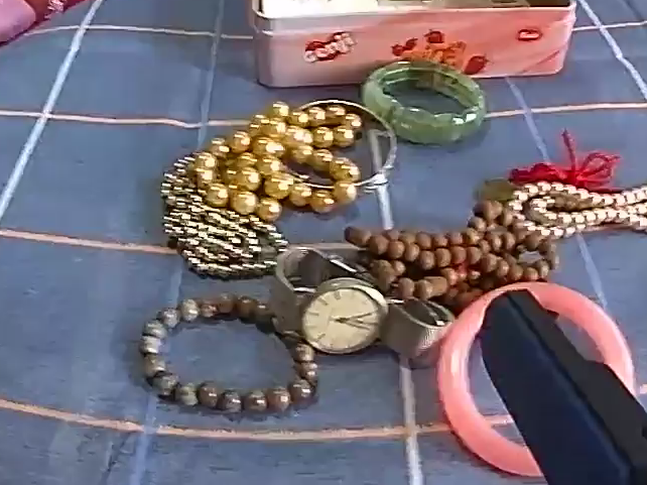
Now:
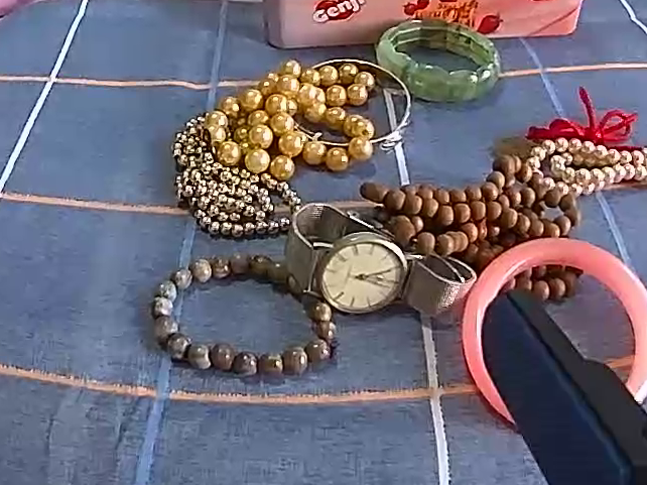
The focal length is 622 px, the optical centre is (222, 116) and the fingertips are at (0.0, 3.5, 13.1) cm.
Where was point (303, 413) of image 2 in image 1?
[286, 449]
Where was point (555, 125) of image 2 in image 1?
[537, 168]
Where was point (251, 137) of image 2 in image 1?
[238, 179]
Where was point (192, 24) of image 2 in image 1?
[184, 61]
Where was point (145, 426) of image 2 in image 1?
[133, 459]
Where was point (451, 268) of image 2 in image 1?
[430, 312]
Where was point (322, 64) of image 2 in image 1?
[310, 104]
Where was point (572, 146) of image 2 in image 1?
[553, 189]
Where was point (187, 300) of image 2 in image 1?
[174, 338]
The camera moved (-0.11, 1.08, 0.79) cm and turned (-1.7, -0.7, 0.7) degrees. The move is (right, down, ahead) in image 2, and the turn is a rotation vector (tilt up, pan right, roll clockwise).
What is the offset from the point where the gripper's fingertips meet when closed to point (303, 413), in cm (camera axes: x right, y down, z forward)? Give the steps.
Match in image 1: (286, 449)
Lens distortion: too large to triangulate
Estimated depth ≈ 18.4 cm
Right of the camera ≈ 2.6 cm
Down from the camera ≈ 9.6 cm
Offset = (right, down, depth) - fingertips = (2.6, 9.6, 18.4) - (0.0, 3.5, 13.1) = (2.6, 6.1, 5.3) cm
Is that point where the fingertips would close? no
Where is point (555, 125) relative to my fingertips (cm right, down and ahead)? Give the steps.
Match in image 1: (537, 168)
Lens distortion: too large to triangulate
Estimated depth ≈ 26.4 cm
Right of the camera ≈ 15.8 cm
Down from the camera ≈ 0.4 cm
Offset = (right, down, depth) - fingertips = (15.8, 0.4, 26.4) - (0.0, 3.5, 13.1) = (15.8, -3.1, 13.3) cm
Is that point where the fingertips would close? no
